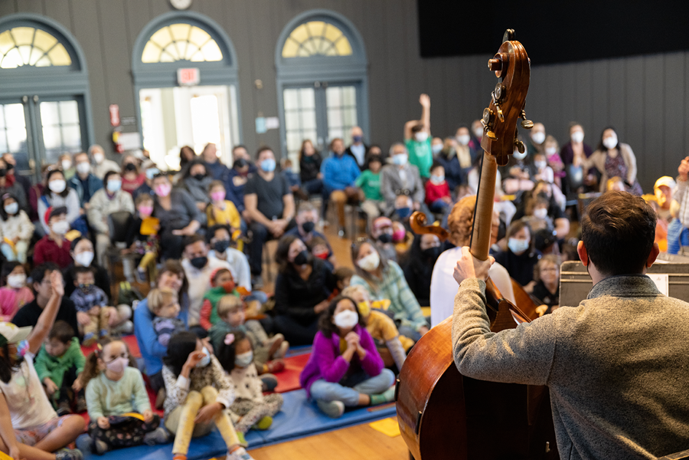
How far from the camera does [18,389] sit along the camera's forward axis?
3568 millimetres

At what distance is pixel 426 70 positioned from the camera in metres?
13.3

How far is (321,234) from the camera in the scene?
6.50 metres

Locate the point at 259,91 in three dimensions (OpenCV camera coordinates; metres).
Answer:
(-1.47, -2.40, 11.77)

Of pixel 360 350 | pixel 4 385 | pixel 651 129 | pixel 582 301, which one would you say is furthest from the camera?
pixel 651 129

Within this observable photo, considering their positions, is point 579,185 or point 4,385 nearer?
point 4,385

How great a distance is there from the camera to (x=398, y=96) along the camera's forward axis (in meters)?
13.1

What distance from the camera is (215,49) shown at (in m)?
11.4

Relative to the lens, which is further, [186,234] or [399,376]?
[186,234]

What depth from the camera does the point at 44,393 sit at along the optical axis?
375cm

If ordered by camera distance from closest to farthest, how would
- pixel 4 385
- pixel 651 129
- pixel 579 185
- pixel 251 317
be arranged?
pixel 4 385 → pixel 251 317 → pixel 579 185 → pixel 651 129

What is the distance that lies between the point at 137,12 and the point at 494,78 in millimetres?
6983

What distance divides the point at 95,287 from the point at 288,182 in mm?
3013

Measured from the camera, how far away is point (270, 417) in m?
4.03

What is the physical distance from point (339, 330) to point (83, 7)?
27.4 feet

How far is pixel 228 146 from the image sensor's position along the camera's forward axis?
11.9m

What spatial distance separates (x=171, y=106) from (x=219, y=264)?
28.9 ft

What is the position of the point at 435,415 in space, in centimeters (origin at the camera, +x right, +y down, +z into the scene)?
(26, 52, 189)

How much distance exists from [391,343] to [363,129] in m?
8.72

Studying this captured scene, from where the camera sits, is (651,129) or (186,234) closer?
(186,234)

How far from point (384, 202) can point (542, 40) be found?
612 centimetres

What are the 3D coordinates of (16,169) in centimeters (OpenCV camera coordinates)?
(-489, -90, 1010)

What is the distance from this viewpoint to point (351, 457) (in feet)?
12.0
